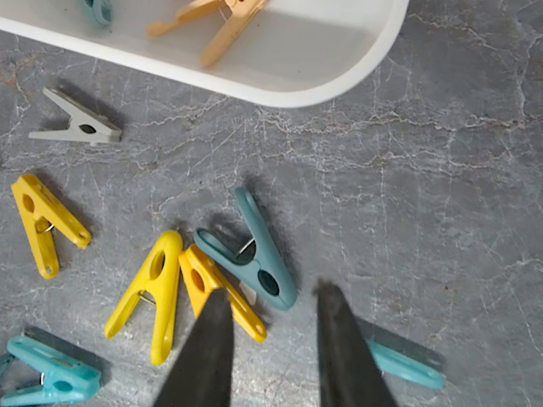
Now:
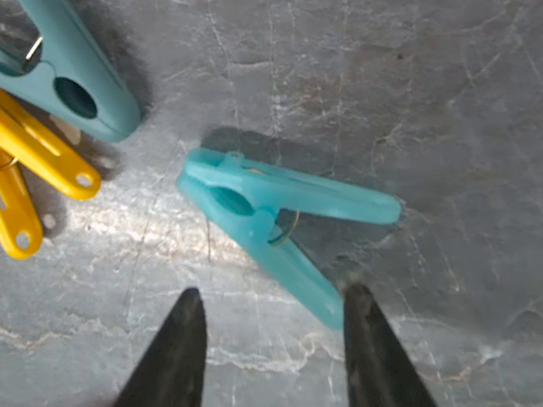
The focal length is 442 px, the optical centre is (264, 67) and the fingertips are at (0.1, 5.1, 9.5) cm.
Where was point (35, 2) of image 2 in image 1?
[255, 227]
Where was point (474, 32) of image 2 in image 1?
[488, 282]
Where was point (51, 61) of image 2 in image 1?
[259, 260]
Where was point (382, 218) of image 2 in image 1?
[432, 385]
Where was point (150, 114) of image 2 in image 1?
[300, 295]
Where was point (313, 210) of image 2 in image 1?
[392, 372]
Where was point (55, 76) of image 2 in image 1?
[259, 268]
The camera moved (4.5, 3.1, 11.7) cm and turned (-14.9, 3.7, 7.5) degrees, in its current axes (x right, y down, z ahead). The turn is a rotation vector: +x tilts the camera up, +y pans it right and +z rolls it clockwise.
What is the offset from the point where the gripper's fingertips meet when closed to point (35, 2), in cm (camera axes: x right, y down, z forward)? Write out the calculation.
In image 1: (255, 227)
Lens distortion: small
Corrected for the turn = (255, 227) rotated by (14.9, -3.7, -7.5) degrees = (240, 108)
Shift in x = 240 - 35 = 205 px
Pixels from centre = 240 - 264 = -24 px
Depth = (focal length × move right - pixels from centre × move ahead) / shift = (442 × 4.5 - (-24) × 11.7) / 205 = (1989 - (-280.8)) / 205 = 2269.8 / 205 = 11.1 cm
Right of the camera = (x - centre x) × depth / focal length = (35 - 264) × 11.1 / 442 = -5.8 cm
Down from the camera = (y - centre y) × depth / focal length = (2 - 67) × 11.1 / 442 = -1.6 cm
Offset = (right, down, depth) - fingertips = (-5.8, -1.6, 11.1) - (0.1, 5.1, 9.5) = (-5.9, -6.7, 1.6) cm
Would closing now pinch that exact spot? no
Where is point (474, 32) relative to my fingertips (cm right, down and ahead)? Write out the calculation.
In image 1: (488, 282)
Lens distortion: small, but non-square pixels can throw off triangulation
Estimated depth ≈ 10.9 cm
Right of the camera = (x - centre x) × depth / focal length = (474 - 264) × 10.9 / 442 = 5.2 cm
Down from the camera = (y - centre y) × depth / focal length = (32 - 67) × 10.9 / 442 = -0.9 cm
Offset = (right, down, depth) - fingertips = (5.2, -0.9, 10.9) - (0.1, 5.1, 9.5) = (5.1, -6.0, 1.4) cm
Would closing now pinch that exact spot? no
